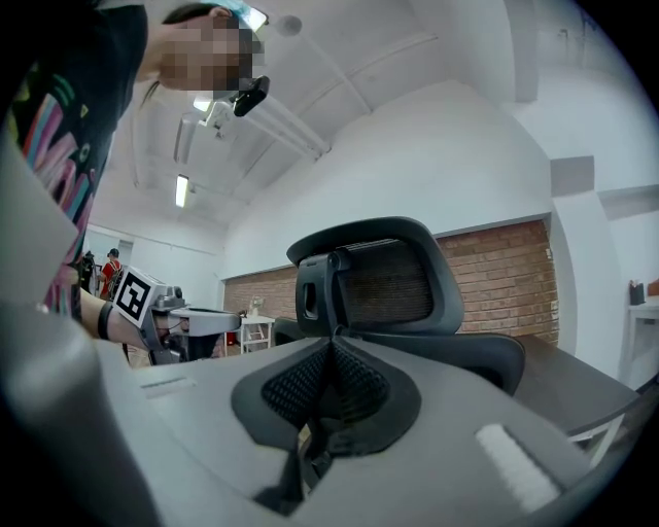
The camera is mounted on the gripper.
(1) is point 218,181 closer than 0.9 m to the camera
Solution: No
(2) Would point 391,206 be more than 0.5 m from the camera in this shot?
Solution: Yes
(3) Point 232,294 is how far from the camera? Answer in m.
Solution: 2.68 m
(4) Point 262,207 and point 311,225: which one is nearer to the camera?
Solution: Point 311,225
(5) i need the depth for point 219,265
Answer in m.
Solution: 3.06 m
